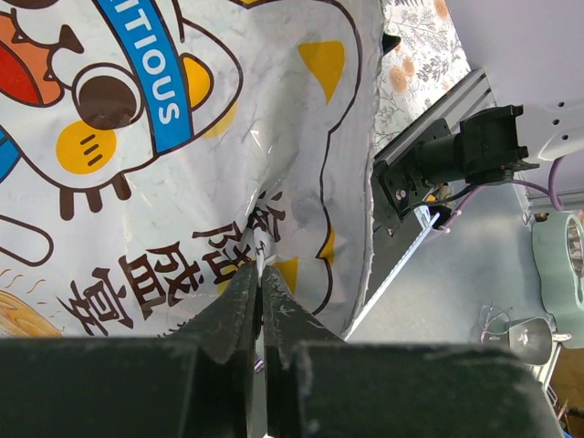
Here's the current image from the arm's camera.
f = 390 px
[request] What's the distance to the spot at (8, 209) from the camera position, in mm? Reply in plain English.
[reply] The camera is 138 millimeters from the spot at (8, 209).
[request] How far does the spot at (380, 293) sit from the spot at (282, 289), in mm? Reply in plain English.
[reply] I'd say 409 millimeters.
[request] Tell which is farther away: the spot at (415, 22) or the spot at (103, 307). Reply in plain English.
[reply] The spot at (415, 22) is more distant.
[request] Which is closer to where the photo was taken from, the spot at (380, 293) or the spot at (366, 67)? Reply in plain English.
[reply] The spot at (366, 67) is in front.
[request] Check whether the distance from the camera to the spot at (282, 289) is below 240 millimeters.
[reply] Yes
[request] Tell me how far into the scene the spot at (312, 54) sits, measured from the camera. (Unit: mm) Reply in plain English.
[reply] 132 millimeters from the camera.
